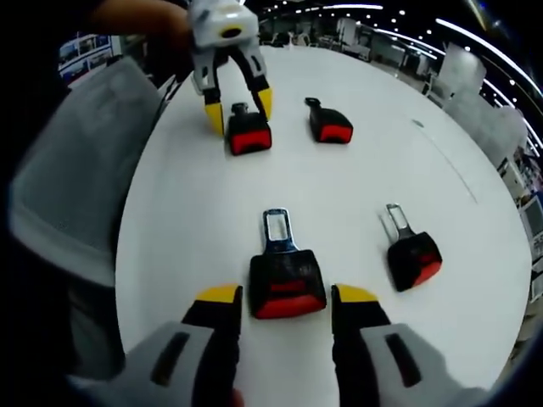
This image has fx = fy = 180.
Query: Which is farther out, pixel (158, 316) or pixel (316, 116)?
Result: My answer is pixel (316, 116).
Query: I want to know how far pixel (371, 205) is from the camera. Measure in mm.
Result: The camera is 174 mm from pixel (371, 205).
Query: how far away is pixel (226, 210) from pixel (158, 316)
Measure in mm.
Result: About 120 mm apart.
Query: what depth is pixel (299, 141) at
Measure in mm.
Result: 229 mm.
Query: Depth to pixel (204, 78), please. Measure in mm.
Result: Depth: 171 mm.
Query: From this vantage point, how far off is pixel (226, 210)? Measure in mm.
Result: I'd estimate 166 mm.
